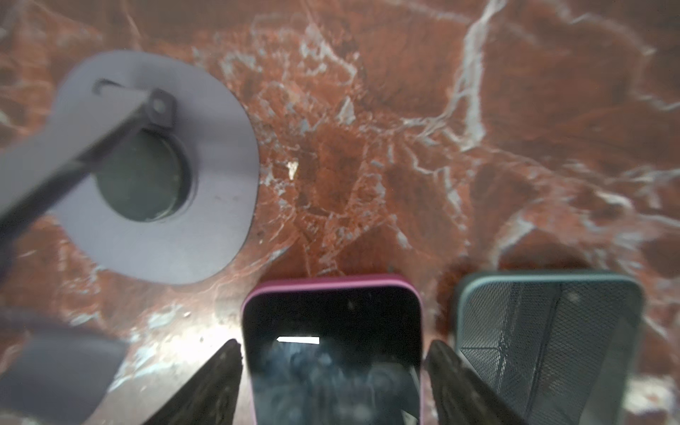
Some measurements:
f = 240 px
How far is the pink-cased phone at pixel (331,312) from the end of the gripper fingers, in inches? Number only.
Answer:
0.6
